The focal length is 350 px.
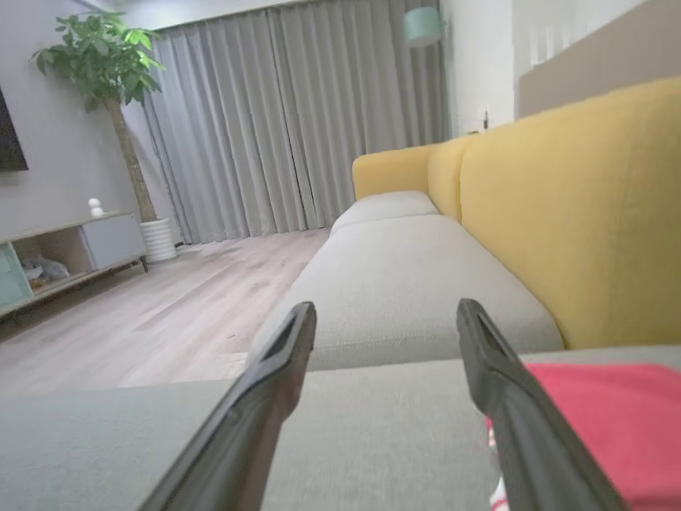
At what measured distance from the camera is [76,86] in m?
3.004

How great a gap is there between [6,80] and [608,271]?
11.165ft

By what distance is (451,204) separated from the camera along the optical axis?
64.49 inches

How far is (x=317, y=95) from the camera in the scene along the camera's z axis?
3531mm

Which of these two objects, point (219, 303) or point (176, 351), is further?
point (219, 303)

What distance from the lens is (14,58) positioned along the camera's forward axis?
2.527 meters

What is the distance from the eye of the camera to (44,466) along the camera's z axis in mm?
347

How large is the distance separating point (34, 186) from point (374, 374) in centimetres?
302.2

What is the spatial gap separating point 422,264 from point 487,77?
1665 mm

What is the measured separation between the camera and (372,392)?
0.364 m

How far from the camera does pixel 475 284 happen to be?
66.3 cm

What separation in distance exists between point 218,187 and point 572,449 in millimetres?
4086

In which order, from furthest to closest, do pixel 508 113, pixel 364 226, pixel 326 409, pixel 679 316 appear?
pixel 508 113
pixel 364 226
pixel 679 316
pixel 326 409

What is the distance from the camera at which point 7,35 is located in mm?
2485

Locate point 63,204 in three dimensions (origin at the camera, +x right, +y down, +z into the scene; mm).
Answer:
(-1977, -363, 2734)

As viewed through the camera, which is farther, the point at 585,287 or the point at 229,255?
the point at 229,255

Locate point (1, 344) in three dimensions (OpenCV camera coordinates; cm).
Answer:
(-171.9, 45.4, 188.1)
